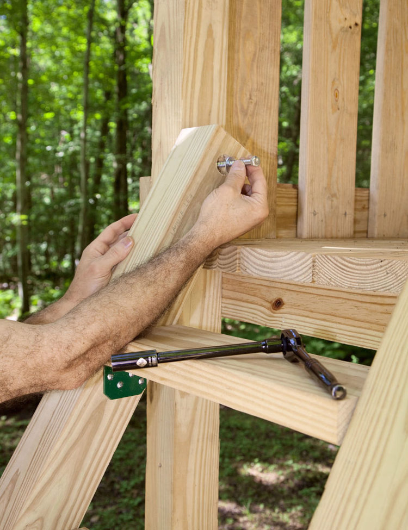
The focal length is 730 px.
Give the depth of the wooden plank located at (x=256, y=382) relative to the camera.
Answer: 98.3cm.
What depth does the camera see the galvanized bolt at?
Answer: 137.0cm.
